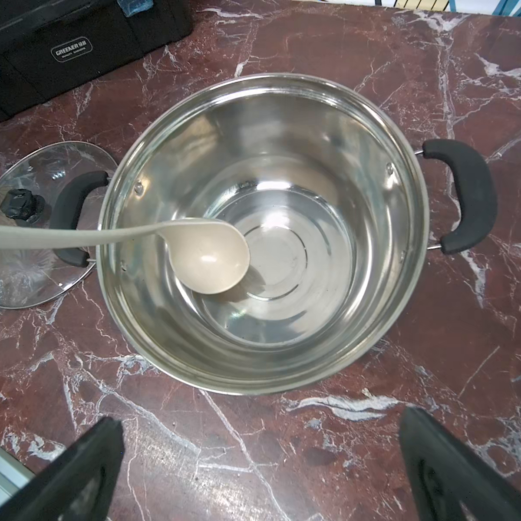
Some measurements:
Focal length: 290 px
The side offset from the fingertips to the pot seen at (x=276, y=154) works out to 1.7 cm to the right.
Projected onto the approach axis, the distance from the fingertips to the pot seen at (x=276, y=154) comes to 27.2 cm.
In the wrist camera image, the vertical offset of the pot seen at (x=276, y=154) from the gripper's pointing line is 3.7 cm up.
